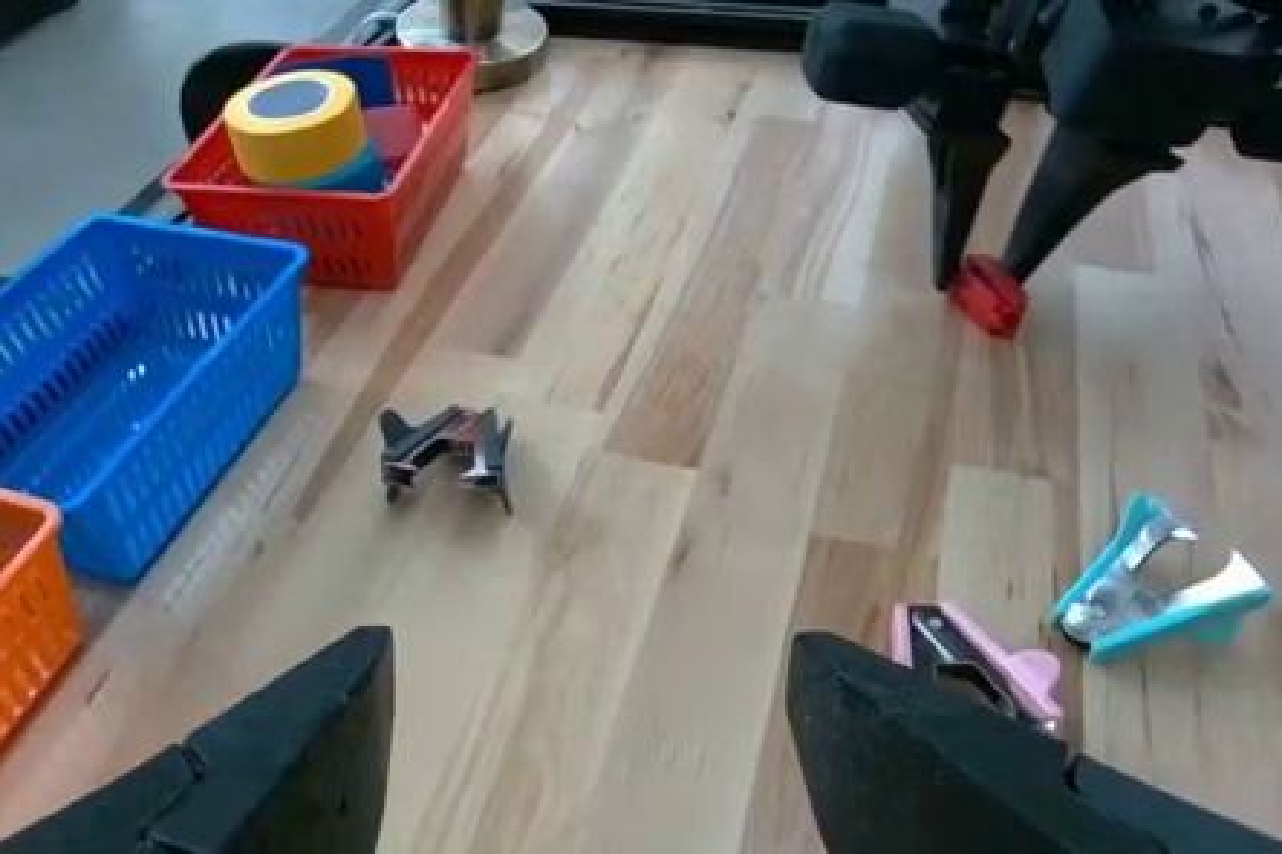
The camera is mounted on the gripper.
The side of the image the red basket at column 362, row 232 must move toward to reach the pink staple remover at column 945, row 647 is the right.
to get centred horizontally in the frame, the teal staple remover at column 1113, row 615 needs to go left.
If the robot picked up the yellow tape roll at column 290, row 113, it would carry it to the pink staple remover at column 945, row 647 by moving it to the right in the frame.
the depth move for the yellow tape roll at column 290, row 113 to reach the pink staple remover at column 945, row 647, relative to the camera, is closer
Pushing the teal staple remover at column 1113, row 615 to the red basket at column 362, row 232 moves it, in depth from the camera, farther
